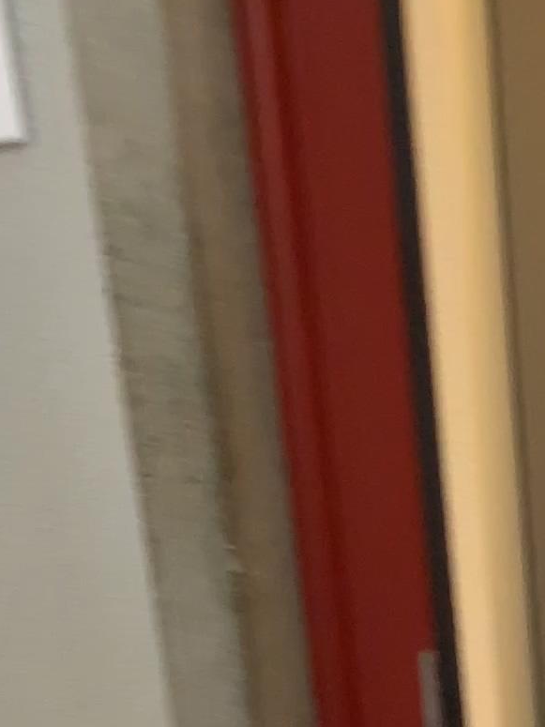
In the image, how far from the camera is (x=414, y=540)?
1.14 metres

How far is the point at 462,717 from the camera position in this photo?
1.17 metres

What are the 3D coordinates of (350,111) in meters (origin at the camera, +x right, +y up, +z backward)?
(0.05, 0.17, -1.04)

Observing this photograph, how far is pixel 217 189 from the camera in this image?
100 cm

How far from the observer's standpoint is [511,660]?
253 cm

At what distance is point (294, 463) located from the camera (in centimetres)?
109

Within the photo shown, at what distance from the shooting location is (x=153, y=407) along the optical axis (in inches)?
39.2

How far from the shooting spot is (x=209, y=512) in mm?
1017

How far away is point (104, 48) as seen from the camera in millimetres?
945

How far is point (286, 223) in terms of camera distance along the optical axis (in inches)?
41.2
